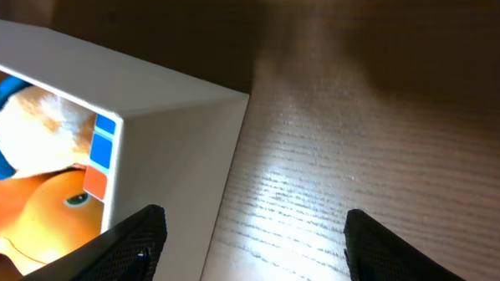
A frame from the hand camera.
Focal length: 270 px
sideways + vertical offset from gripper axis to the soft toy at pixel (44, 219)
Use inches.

left by 4.4 inches / down by 1.3 inches

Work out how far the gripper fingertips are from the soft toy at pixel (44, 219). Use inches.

4.9 inches

